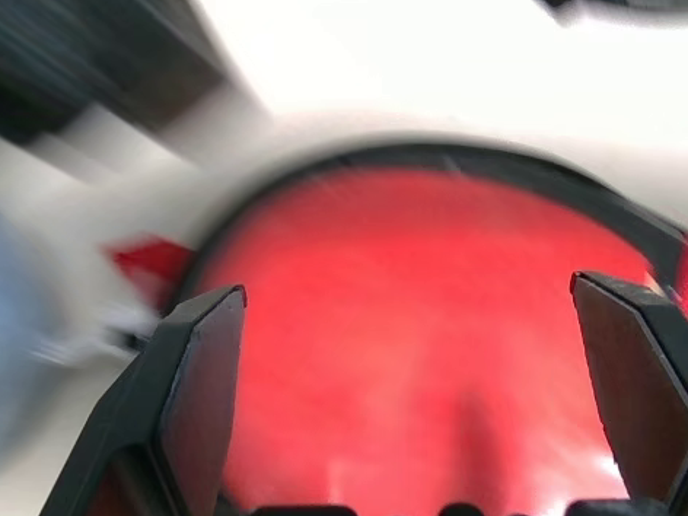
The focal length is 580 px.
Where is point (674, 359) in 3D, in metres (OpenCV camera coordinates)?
(0.050, 0.015, 0.084)

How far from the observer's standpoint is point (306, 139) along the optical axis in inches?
9.26

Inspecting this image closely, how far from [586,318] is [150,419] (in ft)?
0.287

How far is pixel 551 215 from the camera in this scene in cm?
22.8

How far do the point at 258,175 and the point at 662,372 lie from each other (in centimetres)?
17.4

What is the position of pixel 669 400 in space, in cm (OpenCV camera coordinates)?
(4.7, 2.1, 8.1)

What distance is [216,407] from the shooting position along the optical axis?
0.105m

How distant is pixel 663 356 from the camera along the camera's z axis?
0.282ft

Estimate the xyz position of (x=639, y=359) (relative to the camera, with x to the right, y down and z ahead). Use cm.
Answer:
(4.9, 1.7, 9.3)

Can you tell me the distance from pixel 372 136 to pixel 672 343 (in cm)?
16.7

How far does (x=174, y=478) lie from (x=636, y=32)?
0.291 m

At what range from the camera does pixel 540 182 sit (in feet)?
0.772

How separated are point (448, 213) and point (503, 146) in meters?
0.044

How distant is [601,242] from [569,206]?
20 millimetres

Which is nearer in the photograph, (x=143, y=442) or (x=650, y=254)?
(x=143, y=442)

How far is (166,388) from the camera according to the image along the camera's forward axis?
8.6 centimetres

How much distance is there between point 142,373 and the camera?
0.294ft

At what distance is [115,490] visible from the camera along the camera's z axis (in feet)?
0.245

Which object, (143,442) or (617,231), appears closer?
(143,442)

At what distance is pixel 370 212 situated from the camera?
0.223 metres
